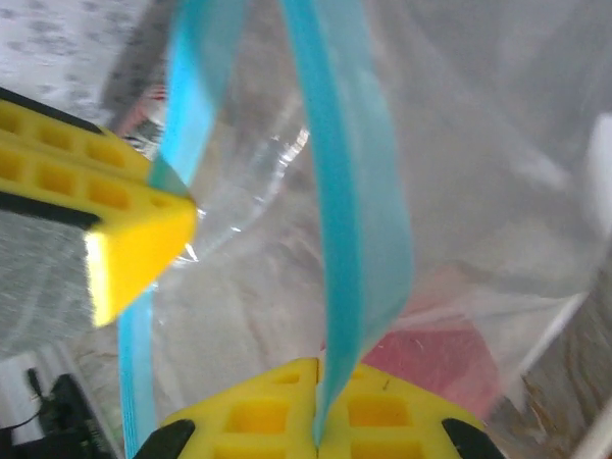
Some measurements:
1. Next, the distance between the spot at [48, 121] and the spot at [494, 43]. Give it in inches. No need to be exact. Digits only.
12
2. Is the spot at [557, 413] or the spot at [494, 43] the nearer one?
spot at [557, 413]
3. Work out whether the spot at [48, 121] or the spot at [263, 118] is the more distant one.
spot at [263, 118]
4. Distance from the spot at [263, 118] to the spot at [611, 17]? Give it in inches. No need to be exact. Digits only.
11
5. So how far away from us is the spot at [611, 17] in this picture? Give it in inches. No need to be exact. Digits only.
10
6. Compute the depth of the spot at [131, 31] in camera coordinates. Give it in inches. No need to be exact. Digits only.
21
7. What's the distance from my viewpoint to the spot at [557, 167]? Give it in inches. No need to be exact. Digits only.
10
